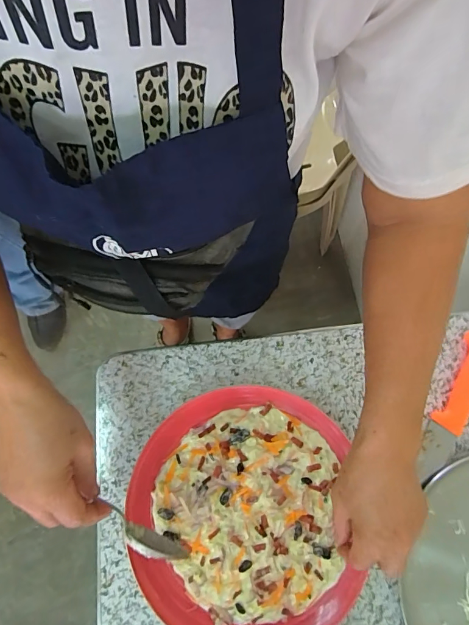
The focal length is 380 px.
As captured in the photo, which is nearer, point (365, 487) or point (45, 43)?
point (45, 43)

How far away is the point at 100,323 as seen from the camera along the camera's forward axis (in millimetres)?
1242

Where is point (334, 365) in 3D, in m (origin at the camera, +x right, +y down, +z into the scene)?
(0.127, 0.068, 0.490)

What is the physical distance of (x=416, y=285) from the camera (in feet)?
0.976

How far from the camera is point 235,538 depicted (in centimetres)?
40.4

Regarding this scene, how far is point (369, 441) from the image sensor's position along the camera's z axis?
319 millimetres

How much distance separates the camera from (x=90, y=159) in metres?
0.233

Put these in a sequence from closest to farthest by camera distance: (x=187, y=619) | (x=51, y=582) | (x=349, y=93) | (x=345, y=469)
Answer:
(x=349, y=93)
(x=345, y=469)
(x=187, y=619)
(x=51, y=582)

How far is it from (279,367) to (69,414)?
265mm

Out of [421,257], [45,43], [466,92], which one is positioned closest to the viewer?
[45,43]

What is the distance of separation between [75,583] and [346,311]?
1036 mm

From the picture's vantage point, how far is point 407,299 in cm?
30.1

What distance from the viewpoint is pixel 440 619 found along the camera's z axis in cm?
40.8

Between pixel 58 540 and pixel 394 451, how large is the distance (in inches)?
42.09

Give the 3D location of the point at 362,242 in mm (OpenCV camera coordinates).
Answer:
(422, -230, 1279)

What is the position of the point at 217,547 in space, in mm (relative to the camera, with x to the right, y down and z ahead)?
(-18, 248, 400)

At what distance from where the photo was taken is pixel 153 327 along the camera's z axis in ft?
3.994

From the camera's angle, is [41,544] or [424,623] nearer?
[424,623]

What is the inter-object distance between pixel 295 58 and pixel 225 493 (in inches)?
15.50

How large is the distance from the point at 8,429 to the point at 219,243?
0.835 ft

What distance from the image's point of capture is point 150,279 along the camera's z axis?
1.280 ft

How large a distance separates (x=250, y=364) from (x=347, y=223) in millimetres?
966

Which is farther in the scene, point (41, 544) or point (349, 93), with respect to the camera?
point (41, 544)
